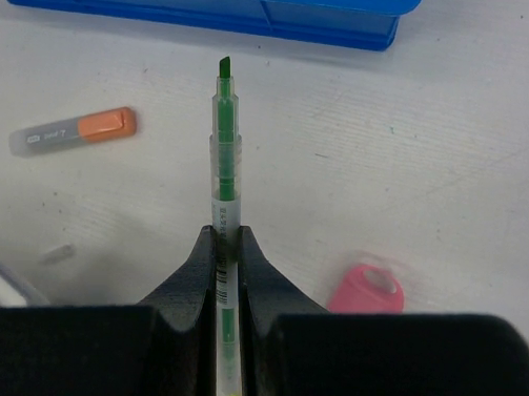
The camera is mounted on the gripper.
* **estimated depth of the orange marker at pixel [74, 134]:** 341 mm
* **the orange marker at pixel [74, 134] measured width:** 24 mm
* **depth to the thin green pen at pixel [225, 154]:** 132 mm
